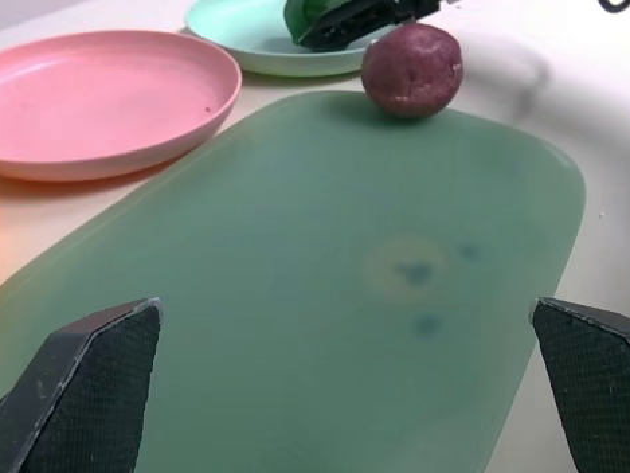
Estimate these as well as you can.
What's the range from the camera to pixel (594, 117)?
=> About 373 mm.
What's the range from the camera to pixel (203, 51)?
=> About 395 mm.
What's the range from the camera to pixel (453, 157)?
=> About 331 mm.
